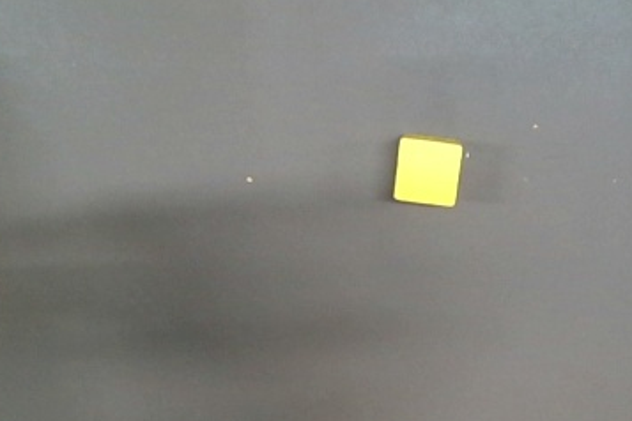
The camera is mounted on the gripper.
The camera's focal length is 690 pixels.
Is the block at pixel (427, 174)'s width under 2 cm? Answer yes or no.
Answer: No.
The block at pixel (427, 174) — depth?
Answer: About 54.2 cm.
